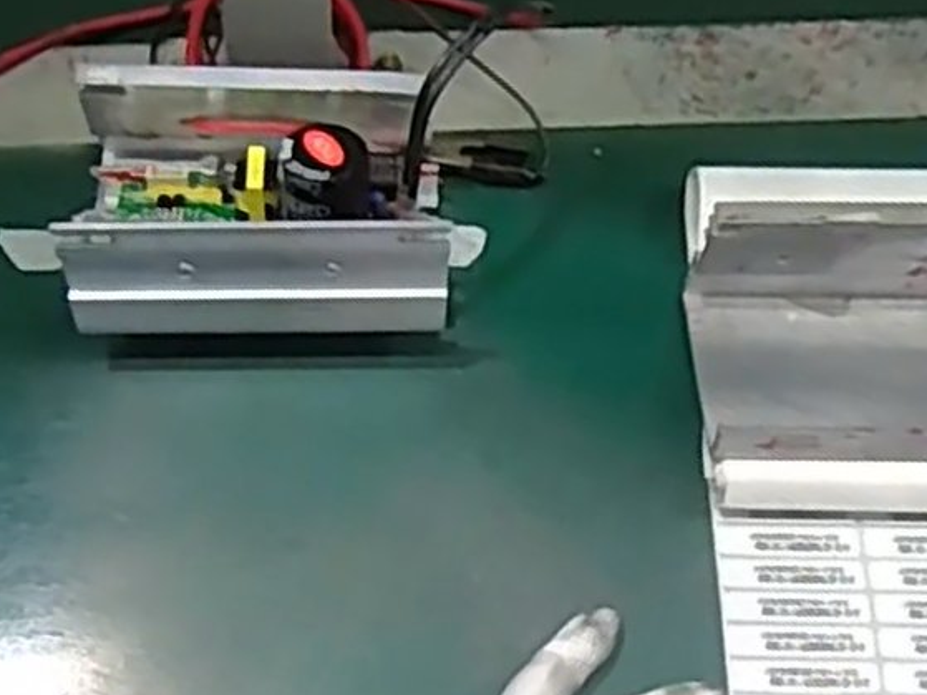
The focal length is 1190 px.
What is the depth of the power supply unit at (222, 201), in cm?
43.5
